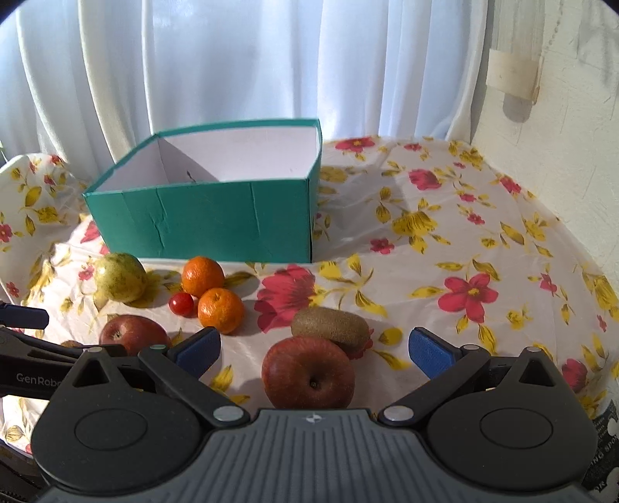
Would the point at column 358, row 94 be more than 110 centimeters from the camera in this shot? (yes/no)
No.
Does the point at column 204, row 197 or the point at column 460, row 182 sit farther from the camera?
The point at column 460, row 182.
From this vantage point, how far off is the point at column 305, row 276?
About 31.6 centimeters.
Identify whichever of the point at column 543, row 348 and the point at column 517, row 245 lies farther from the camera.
The point at column 517, row 245.
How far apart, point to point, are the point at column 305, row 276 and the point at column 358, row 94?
About 42.4 centimeters.
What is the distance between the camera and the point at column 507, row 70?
About 33.9 centimeters.
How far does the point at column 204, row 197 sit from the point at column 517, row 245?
About 42.3 centimeters.
